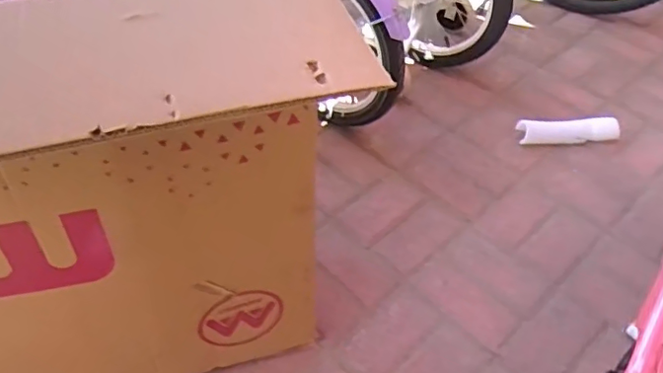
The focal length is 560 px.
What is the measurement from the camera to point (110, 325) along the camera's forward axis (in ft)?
2.376

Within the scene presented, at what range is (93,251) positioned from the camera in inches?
23.82

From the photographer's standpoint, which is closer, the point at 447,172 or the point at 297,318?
the point at 297,318

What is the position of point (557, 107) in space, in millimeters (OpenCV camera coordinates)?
(528, -186, 1342)

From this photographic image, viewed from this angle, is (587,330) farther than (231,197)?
Yes

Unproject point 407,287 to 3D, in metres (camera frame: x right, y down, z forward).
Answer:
(0.137, 0.182, 1.021)

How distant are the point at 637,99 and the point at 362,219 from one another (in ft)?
2.580

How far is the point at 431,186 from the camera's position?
1170mm

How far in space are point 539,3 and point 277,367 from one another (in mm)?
1270

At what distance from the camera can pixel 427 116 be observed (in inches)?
50.59

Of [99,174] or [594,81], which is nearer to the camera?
[99,174]

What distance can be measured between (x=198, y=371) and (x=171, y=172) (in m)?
0.406

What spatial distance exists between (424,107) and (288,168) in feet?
2.352

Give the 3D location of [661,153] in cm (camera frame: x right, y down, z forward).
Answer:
(72.7, -7.3, 127.6)

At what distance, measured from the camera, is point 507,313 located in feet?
3.282

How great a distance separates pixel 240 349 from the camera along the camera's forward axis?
856 millimetres

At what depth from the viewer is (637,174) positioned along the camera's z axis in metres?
1.231

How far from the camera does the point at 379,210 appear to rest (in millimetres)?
1111

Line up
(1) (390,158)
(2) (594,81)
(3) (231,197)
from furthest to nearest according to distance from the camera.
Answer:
(2) (594,81) → (1) (390,158) → (3) (231,197)

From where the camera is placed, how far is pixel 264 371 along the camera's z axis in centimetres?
88.6

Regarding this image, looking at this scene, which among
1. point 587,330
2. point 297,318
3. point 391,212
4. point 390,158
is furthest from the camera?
point 390,158

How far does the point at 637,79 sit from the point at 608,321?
0.718 metres

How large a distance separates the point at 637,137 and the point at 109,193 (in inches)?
46.34
